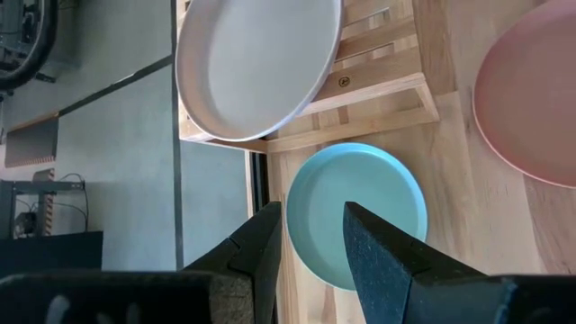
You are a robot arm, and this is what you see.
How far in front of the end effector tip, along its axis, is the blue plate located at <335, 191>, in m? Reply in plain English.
The forward distance from the fingertips along the gripper's pointing direction to the blue plate located at <335, 191> is 0.27 m.
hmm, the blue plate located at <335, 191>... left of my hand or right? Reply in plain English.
With respect to the fingers, the blue plate located at <335, 191> is located on the right.
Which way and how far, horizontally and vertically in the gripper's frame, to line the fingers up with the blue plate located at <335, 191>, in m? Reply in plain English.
Aligning the claw with the blue plate located at <335, 191> in the tool frame takes 0.05 m right and 0.12 m down.
